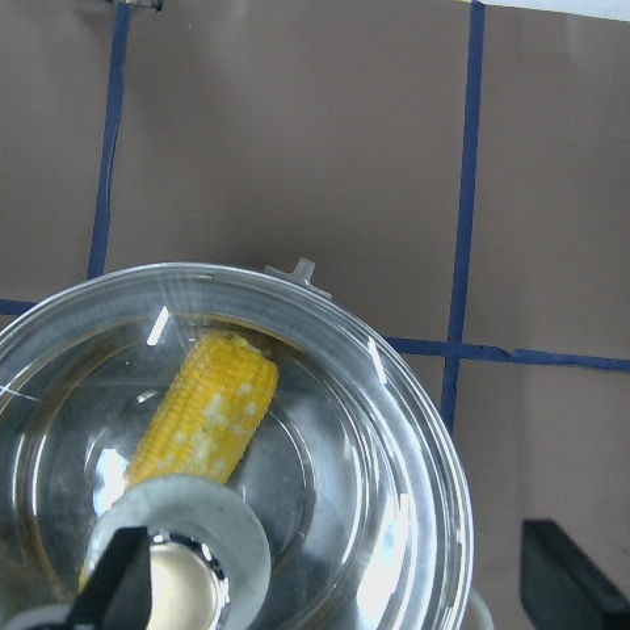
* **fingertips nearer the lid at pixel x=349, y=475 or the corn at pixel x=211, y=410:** the corn
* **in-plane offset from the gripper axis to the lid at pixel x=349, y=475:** right 0.025 m, then down 0.059 m
